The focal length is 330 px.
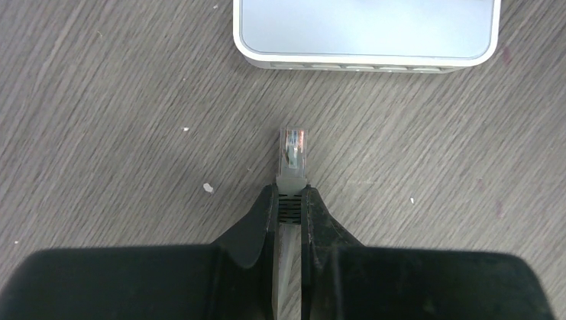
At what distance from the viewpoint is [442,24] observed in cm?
12.1

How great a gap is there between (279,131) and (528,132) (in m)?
0.118

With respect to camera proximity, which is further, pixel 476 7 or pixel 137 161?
pixel 137 161

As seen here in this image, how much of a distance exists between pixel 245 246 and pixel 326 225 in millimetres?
27

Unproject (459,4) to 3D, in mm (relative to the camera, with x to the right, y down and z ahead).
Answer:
(66, -58, 119)

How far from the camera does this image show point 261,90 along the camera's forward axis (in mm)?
150

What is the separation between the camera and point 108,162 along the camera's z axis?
0.511 feet

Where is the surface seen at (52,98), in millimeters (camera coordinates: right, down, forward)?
(-105, -28, 152)

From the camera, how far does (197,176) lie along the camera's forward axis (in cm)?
15.6

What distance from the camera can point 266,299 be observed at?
0.253 ft

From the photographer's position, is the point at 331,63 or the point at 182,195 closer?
the point at 331,63

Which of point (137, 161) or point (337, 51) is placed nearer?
point (337, 51)

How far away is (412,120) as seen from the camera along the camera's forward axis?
151 mm

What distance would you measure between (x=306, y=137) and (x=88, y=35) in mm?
108

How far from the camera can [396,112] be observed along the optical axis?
0.494 ft

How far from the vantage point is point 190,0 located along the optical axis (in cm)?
14.6

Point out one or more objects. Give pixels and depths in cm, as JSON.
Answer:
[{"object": "plug", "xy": [291, 155], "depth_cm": 15.2}, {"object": "white switch", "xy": [368, 10], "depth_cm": 12.0}]

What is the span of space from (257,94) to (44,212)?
0.116 metres
